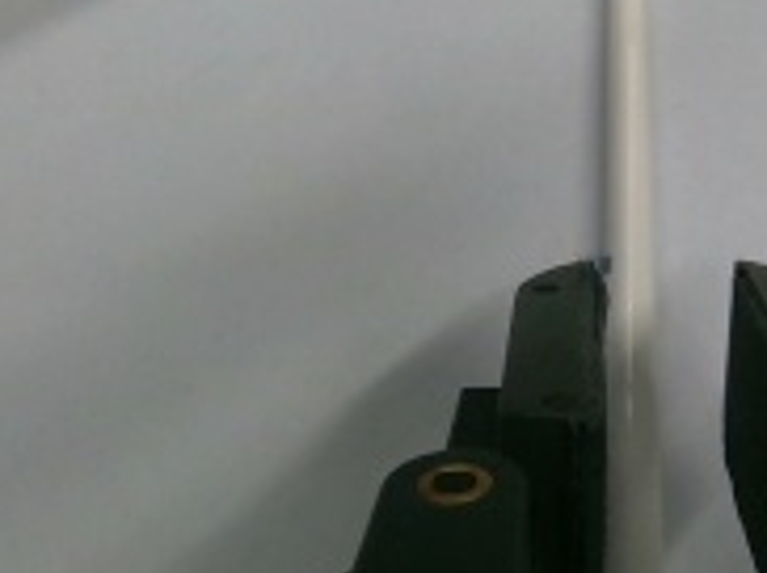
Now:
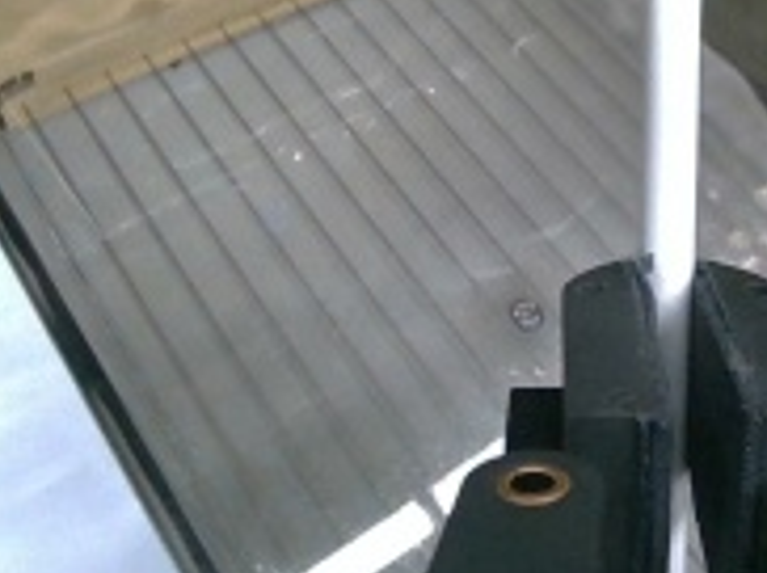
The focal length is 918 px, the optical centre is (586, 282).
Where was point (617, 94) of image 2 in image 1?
out of view
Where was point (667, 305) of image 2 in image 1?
moved
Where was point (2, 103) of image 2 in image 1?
out of view
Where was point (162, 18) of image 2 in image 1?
out of view
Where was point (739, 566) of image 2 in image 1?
on the gripper
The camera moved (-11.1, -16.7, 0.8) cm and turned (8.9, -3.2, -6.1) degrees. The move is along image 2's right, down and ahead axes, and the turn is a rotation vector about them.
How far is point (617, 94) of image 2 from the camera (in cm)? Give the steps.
Match in image 1: out of view, so can't triangulate
Depth by eye ≈ 24.4 cm
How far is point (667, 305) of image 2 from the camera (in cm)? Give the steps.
Match in image 1: it moved, so can't triangulate
Depth by eye ≈ 11.4 cm
